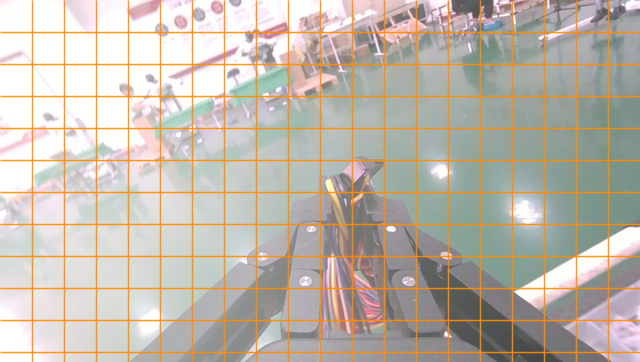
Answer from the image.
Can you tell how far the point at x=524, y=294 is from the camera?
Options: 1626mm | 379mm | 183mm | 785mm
379mm
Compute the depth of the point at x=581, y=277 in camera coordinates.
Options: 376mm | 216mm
376mm
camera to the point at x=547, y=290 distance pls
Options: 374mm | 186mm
374mm
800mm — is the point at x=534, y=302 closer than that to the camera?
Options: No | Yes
Yes
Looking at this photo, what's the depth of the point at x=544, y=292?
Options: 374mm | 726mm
374mm
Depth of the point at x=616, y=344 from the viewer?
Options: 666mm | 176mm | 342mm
342mm
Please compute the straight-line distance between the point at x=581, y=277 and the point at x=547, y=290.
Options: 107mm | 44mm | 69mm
44mm
